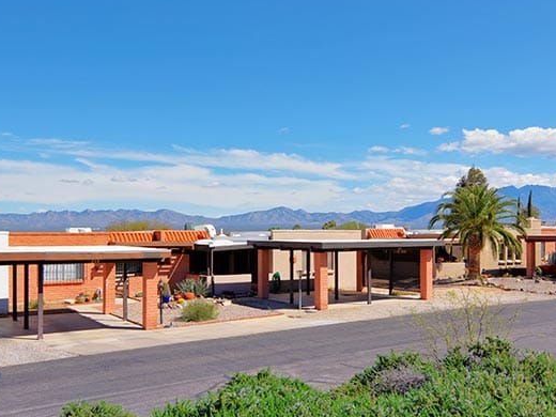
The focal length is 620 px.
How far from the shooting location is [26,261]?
17.7 metres

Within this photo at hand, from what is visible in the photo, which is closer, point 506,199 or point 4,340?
point 4,340

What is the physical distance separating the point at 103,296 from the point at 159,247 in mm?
4775

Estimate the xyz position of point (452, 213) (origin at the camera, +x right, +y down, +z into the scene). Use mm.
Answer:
(10014, 290, 35622)

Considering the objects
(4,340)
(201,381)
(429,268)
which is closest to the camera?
(201,381)

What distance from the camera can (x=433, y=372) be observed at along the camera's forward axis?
8.52 m

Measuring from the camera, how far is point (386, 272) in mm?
36925

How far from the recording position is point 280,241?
88.6 feet

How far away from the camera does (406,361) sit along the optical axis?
9450 millimetres

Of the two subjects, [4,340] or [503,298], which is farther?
[503,298]

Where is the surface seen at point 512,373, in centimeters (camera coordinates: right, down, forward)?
(318, 224, 832)

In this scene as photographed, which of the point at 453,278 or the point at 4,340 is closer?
the point at 4,340

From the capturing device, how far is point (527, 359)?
9.00m

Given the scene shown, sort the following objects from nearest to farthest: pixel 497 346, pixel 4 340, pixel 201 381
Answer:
pixel 497 346, pixel 201 381, pixel 4 340

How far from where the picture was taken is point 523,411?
628cm

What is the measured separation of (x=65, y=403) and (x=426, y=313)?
49.4ft

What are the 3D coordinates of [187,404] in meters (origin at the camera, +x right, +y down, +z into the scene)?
(-1.11, 2.42, 7.61)

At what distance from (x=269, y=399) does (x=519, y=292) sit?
89.9 ft

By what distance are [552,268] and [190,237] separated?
23.5 metres

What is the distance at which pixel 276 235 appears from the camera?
106 feet

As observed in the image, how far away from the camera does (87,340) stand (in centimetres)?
1835

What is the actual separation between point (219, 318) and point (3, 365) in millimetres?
8960

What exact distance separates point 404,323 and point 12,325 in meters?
13.5
